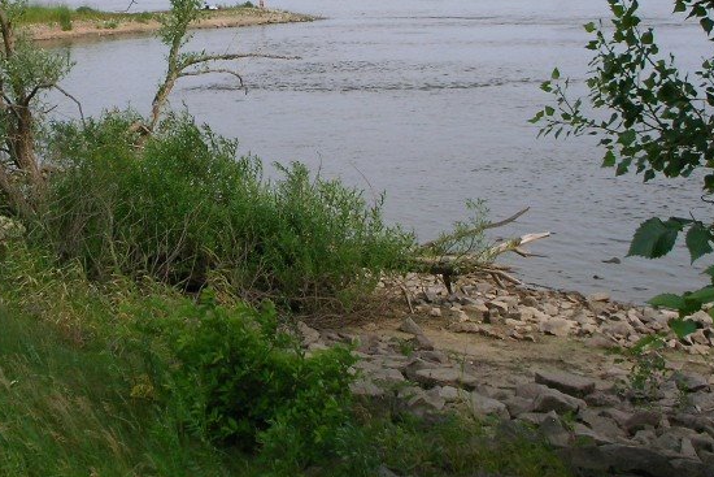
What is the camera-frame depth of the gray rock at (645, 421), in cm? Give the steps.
Edge pixels: (624, 426), (661, 415)
Actual size across the line of sight ≈ 23.8 cm
Size in the image = √((661 - 624)² + (426 - 415)²) = 39 px
Focal length ≈ 1040 px
Distance from the camera = focal length · actual size / size in the image = 1040 · 23.8 / 39 = 634.7 cm
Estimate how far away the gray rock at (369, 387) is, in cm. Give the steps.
Edge pixels: (350, 386), (385, 393)
Actual size across the line of sight ≈ 21.8 cm
Size in the image = √((385 - 350)² + (393 - 386)²) = 36 px
Distance from the camera = focal length · actual size / size in the image = 1040 · 21.8 / 36 = 629.8 cm
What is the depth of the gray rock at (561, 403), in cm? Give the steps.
Edge pixels: (533, 400), (583, 404)
Actual size across the line of sight ≈ 31.8 cm
Size in the image = √((583 - 533)² + (404 - 400)²) = 50 px
Distance from the camera = focal length · actual size / size in the image = 1040 · 31.8 / 50 = 661.4 cm
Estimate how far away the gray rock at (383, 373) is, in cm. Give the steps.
Edge pixels: (356, 369), (405, 378)
Actual size across the line of sight ≈ 35.4 cm
Size in the image = √((405 - 356)² + (378 - 369)²) = 50 px
Distance from the camera = focal length · actual size / size in the image = 1040 · 35.4 / 50 = 736.3 cm
